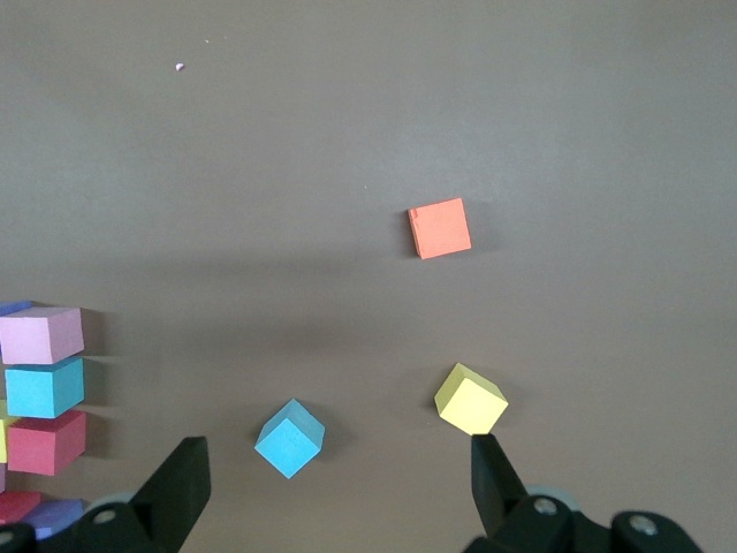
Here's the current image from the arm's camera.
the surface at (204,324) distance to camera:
0.595 m
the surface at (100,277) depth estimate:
0.588 m
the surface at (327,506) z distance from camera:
0.631 m
